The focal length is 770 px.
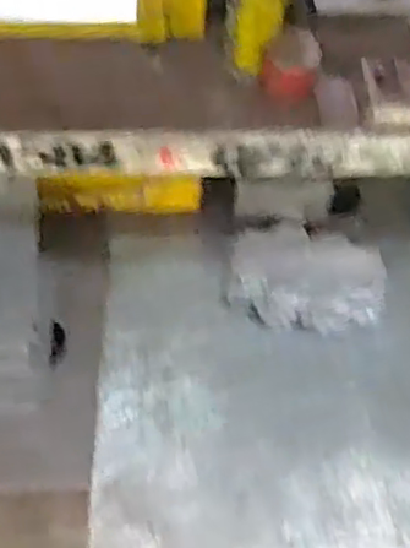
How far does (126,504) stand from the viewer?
0.559 meters

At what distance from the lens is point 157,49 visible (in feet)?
1.960

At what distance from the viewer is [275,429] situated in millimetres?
594

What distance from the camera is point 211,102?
0.553 metres

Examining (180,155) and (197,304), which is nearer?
(180,155)

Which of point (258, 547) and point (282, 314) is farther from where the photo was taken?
point (282, 314)

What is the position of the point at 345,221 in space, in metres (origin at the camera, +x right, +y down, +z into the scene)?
(0.123, -0.046, 0.668)

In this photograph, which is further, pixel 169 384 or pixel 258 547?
pixel 169 384

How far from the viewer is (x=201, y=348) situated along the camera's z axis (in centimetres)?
62.2

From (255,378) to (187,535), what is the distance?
125 millimetres

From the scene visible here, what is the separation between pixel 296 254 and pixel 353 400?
0.399 ft

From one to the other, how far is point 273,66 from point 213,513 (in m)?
0.322

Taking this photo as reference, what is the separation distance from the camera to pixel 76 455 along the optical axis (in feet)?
2.012

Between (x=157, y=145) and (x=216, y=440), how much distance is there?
0.736 feet

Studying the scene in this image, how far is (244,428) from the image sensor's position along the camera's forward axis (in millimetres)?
595

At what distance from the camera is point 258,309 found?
0.612m

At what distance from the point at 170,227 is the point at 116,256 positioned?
0.177 ft

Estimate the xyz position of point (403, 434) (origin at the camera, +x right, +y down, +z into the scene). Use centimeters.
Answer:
(14.9, 11.9, 59.1)

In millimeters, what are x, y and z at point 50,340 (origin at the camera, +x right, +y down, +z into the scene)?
(-122, 51, 618)

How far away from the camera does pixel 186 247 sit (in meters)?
0.662

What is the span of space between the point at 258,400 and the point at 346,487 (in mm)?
89
